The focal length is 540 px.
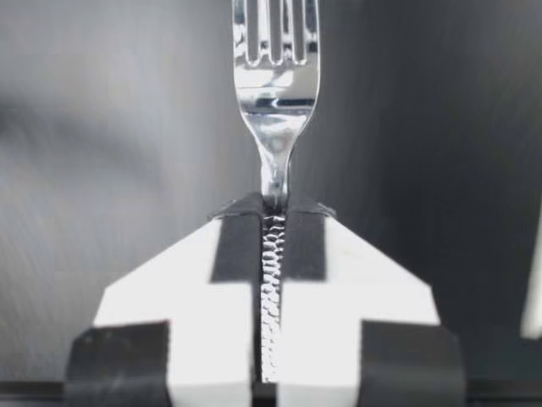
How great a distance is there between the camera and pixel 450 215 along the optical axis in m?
0.230

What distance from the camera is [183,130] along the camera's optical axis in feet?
0.797

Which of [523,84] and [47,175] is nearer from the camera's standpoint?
[523,84]

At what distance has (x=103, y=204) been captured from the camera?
24.9 centimetres

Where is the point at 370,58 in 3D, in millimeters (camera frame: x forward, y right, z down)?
(234, 44, -67)

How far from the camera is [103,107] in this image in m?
0.249

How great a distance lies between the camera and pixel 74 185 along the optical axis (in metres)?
0.251

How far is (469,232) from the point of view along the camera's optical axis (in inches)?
9.03

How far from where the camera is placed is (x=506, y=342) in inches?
9.11

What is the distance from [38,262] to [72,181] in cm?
4.3

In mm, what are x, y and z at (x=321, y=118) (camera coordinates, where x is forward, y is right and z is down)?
(237, 23, -41)

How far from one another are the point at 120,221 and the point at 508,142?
174 millimetres

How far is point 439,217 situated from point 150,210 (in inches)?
5.04

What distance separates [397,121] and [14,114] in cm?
17.8

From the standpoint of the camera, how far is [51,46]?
252 millimetres

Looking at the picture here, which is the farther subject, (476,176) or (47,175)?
(47,175)

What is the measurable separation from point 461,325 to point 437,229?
0.141 ft

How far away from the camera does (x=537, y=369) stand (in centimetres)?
23.1

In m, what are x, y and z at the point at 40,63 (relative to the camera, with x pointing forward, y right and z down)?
(0.253, -0.107, -0.070)
